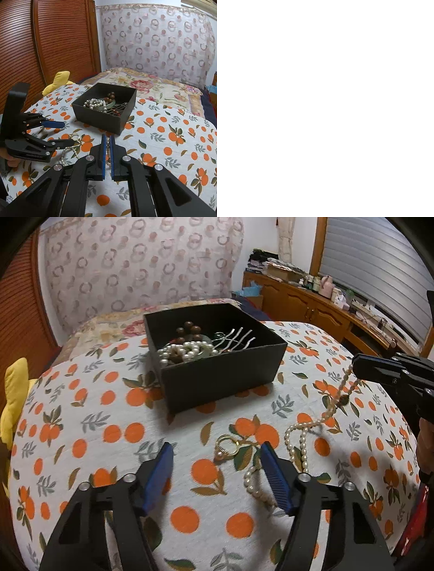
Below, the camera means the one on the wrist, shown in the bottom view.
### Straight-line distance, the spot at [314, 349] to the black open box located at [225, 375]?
About 23.6cm.

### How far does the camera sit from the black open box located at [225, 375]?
About 14.8cm.

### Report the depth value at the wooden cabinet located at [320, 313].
About 107.4cm.

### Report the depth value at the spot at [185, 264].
About 139.0cm.

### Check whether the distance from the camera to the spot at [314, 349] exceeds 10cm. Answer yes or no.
Yes.

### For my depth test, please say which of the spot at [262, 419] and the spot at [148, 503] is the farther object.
The spot at [262, 419].

